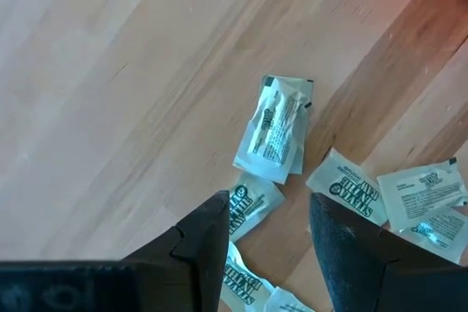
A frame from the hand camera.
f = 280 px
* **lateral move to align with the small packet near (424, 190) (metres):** 0.101 to the right
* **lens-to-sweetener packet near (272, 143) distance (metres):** 0.176
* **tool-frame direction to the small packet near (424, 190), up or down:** down
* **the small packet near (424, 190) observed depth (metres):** 0.177
